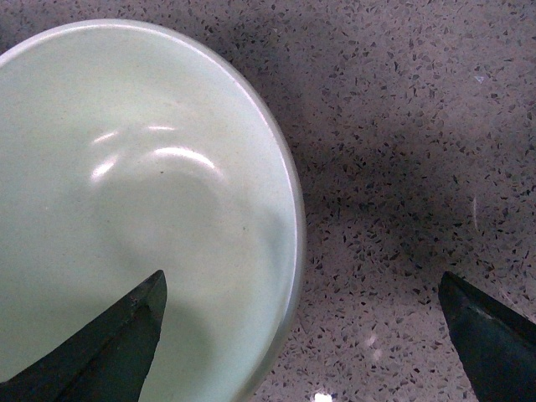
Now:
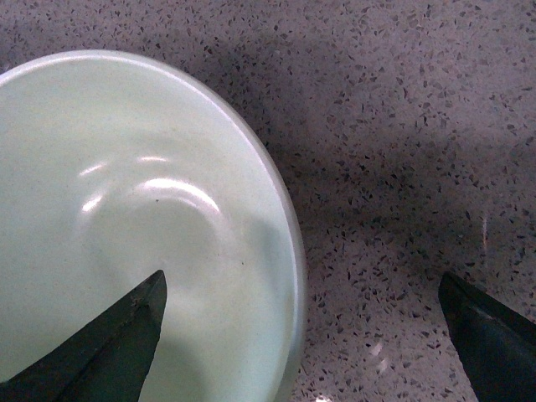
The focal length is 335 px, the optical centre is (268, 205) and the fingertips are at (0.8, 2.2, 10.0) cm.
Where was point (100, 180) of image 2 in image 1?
[106, 152]
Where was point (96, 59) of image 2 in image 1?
[109, 28]
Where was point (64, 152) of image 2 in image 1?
[72, 125]
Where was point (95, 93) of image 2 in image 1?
[107, 64]
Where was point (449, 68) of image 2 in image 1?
[436, 41]
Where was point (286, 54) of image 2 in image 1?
[283, 32]
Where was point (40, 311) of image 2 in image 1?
[52, 276]
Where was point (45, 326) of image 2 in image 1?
[58, 291]
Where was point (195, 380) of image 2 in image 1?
[201, 337]
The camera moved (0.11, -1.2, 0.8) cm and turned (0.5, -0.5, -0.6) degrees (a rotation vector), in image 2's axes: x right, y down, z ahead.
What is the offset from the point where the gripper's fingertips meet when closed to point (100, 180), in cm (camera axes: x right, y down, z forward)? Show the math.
Same point in image 1: (106, 152)
Lens distortion: small
Without the rotation = (106, 152) rotated by (-0.5, 0.5, 0.6) degrees = (110, 154)
Parallax in y = 154 - 180 = -26 px
Pixels from centre = 154 - 205 = -51 px
Depth = (focal length · move down - pixels from centre · move ahead) / parallax = (335 · (-1.2) - (-51) · 0.8) / (-26) = (-402 - (-40.8)) / (-26) = -361.2 / (-26) = 13.9 cm
Right of the camera = (x - centre x) · depth / focal length = (100 - 268) · 13.9 / 335 = -7.0 cm
Down from the camera = (y - centre y) · depth / focal length = (180 - 205) · 13.9 / 335 = -1.0 cm
Offset = (right, down, depth) - fingertips = (-7.0, -1.0, 13.9) - (0.8, 2.2, 10.0) = (-7.8, -3.2, 3.9) cm
Between the fingers? no
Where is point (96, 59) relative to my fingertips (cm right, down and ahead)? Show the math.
Same point in image 1: (109, 28)
Lens distortion: small
Without the rotation = (109, 28) rotated by (-0.5, 0.5, 0.6) degrees = (115, 31)
Parallax in y = 31 - 59 = -28 px
Pixels from centre = 31 - 205 = -174 px
Depth = (focal length · move down - pixels from centre · move ahead) / parallax = (335 · (-1.2) - (-174) · 0.8) / (-28) = (-402 - (-139.2)) / (-28) = -262.8 / (-28) = 9.4 cm
Right of the camera = (x - centre x) · depth / focal length = (96 - 268) · 9.4 / 335 = -4.8 cm
Down from the camera = (y - centre y) · depth / focal length = (59 - 205) · 9.4 / 335 = -4.1 cm
Offset = (right, down, depth) - fingertips = (-4.8, -4.1, 9.4) - (0.8, 2.2, 10.0) = (-5.6, -6.3, -0.6) cm
Between the fingers? no
